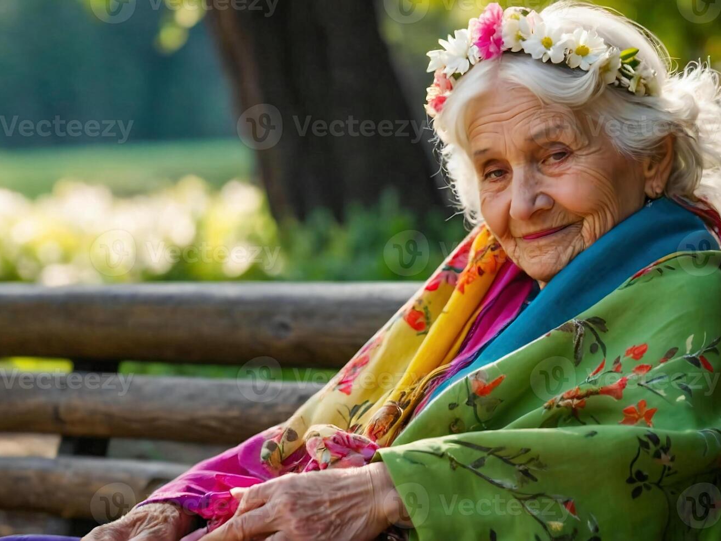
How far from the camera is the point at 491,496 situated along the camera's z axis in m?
3.72

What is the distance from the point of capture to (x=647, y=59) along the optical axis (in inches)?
180

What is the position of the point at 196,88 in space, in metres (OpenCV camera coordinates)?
(-6.15, -6.84, 71.42)

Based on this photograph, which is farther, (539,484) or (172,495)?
(172,495)

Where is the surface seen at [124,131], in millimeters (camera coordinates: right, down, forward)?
(-1413, -836, 11424)

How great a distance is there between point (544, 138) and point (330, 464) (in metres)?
0.90

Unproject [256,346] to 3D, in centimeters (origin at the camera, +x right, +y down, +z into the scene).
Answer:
(-36, 27, 665)

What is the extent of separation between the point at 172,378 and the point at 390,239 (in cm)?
434

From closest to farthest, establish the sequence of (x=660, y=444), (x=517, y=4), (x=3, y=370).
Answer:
(x=660, y=444) → (x=3, y=370) → (x=517, y=4)

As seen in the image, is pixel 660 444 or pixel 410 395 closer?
pixel 660 444

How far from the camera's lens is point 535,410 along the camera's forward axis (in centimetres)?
389

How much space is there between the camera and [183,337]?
22.8ft

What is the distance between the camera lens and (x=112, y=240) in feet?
44.8

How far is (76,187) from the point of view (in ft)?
79.1

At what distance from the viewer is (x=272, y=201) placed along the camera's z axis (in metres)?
13.9

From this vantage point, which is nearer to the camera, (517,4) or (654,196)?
(654,196)

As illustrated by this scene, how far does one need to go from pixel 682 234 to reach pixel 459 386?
2.12 ft

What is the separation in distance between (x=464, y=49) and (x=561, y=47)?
0.32m

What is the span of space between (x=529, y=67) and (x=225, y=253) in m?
7.59

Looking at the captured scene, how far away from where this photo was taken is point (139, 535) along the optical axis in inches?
177

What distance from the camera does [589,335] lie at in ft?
13.3

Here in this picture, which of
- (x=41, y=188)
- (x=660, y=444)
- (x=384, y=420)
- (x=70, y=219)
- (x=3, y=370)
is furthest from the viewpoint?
(x=41, y=188)

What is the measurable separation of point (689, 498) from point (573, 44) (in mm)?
1148
